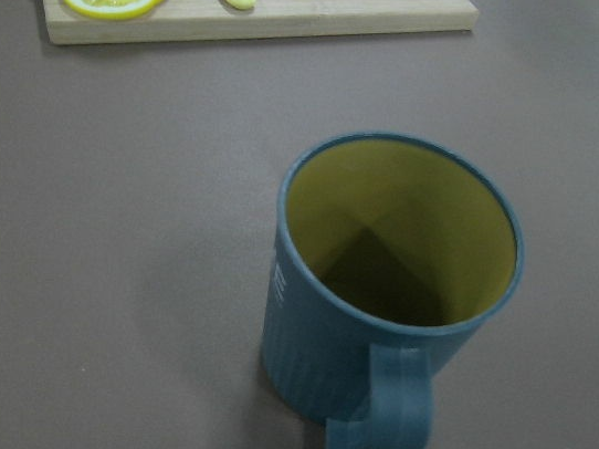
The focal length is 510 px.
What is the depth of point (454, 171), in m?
0.19
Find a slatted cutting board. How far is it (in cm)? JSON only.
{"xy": [178, 20], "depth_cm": 34.0}
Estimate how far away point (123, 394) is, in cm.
21.0
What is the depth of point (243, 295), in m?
0.25
